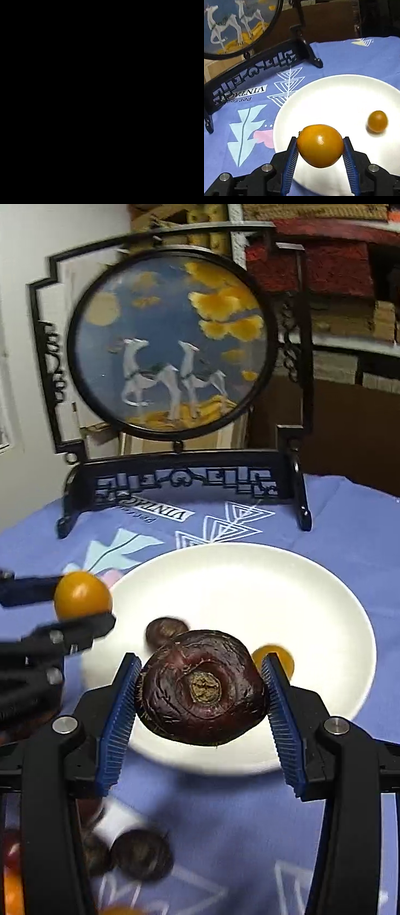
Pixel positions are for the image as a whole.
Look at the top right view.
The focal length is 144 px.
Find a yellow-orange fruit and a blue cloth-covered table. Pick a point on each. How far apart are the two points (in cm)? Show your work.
Yellow-orange fruit: at (320, 145), depth ≈ 10.0 cm
Blue cloth-covered table: at (380, 54), depth ≈ 44.0 cm
Difference in the image plane ≈ 28.9 cm
Depth difference = 44.0 − 10.0 = 34.0 cm
Total distance = √(difference in the image plane² + depth difference²) = √(28.9² + 34.0²) = 44.6 cm
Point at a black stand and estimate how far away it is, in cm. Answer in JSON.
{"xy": [228, 10], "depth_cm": 24.6}
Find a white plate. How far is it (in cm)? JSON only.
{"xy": [399, 101], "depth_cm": 25.4}
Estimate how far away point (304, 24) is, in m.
0.397
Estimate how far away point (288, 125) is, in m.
0.254
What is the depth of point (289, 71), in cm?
44.1
